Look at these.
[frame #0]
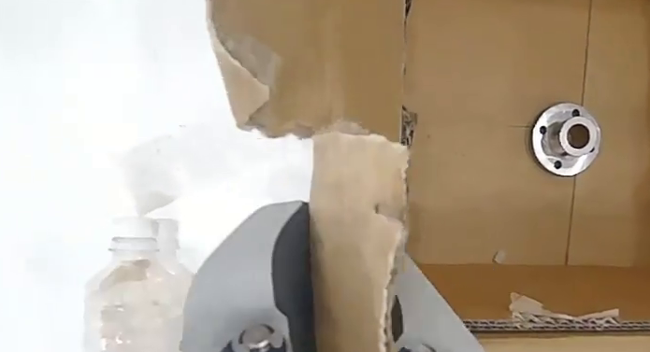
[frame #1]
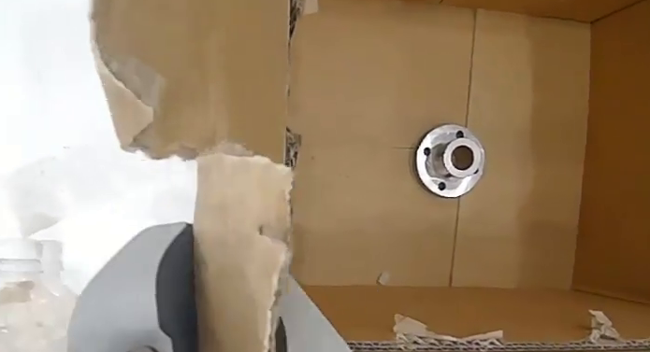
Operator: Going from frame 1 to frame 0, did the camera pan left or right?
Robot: left
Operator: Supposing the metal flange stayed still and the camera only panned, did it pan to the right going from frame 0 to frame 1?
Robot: yes
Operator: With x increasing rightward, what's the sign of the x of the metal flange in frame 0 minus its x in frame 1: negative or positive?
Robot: positive
